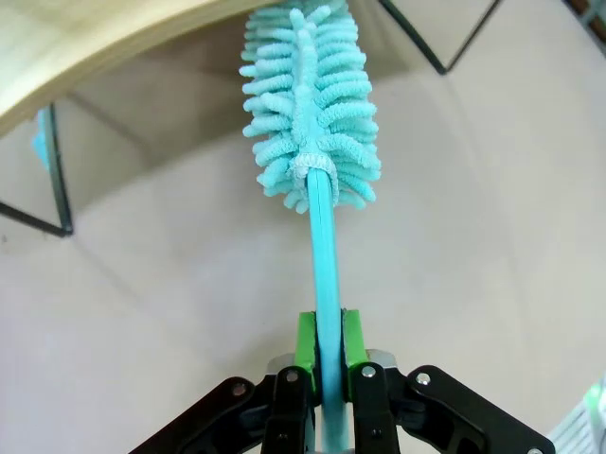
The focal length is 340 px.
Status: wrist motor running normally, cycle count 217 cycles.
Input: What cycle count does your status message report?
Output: The status message reports 217 cycles.
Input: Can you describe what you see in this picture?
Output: My gripper's black and green jaws are holding a teal duster with a fluffy head by its handle, above a pale floor beside a light-coloured wooden surface with thin black legs.
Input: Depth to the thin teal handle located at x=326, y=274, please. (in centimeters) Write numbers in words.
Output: Thirteen centimetres
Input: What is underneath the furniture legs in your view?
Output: A plain, pale floor
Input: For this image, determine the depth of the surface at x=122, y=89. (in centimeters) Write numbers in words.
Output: Twenty-nine centimetres
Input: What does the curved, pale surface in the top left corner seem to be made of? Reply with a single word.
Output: Wood
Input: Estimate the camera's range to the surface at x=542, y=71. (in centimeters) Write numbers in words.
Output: Thirty-four centimetres
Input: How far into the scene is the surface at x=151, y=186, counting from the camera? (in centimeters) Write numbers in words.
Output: Twenty-seven centimetres
